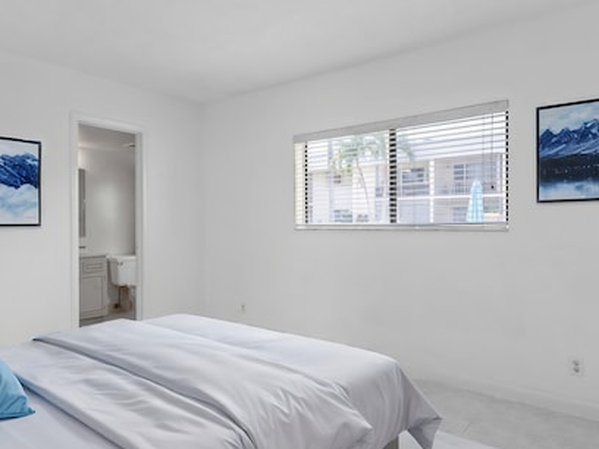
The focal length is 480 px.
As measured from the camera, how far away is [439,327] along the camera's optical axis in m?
3.64

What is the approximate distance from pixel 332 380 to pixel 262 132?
327 cm

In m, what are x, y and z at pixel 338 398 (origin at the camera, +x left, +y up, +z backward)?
(-0.15, -0.68, -1.89)

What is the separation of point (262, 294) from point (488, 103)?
2.68 m

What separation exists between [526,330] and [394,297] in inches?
39.1

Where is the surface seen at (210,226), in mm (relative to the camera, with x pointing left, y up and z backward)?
(972, -27, -5250)

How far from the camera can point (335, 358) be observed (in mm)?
2232

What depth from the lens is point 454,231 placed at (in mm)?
3577

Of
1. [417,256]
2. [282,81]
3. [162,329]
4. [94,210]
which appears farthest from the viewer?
[94,210]

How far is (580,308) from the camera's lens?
3060mm

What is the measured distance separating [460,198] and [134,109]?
10.3 feet

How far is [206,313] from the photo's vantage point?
529 centimetres

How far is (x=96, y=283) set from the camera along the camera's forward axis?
6122 mm

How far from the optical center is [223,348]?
227cm

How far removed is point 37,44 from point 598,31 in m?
3.83

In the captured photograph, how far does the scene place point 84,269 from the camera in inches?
236

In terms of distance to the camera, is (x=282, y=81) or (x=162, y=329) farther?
(x=282, y=81)

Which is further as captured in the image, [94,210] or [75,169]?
[94,210]

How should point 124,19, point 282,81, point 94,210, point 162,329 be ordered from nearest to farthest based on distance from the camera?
point 162,329, point 124,19, point 282,81, point 94,210

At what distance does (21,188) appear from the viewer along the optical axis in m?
3.81

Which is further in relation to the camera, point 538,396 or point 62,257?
point 62,257

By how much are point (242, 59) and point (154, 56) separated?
70 centimetres

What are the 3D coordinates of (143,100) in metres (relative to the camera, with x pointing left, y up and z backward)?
(1.54, 1.22, -4.74)
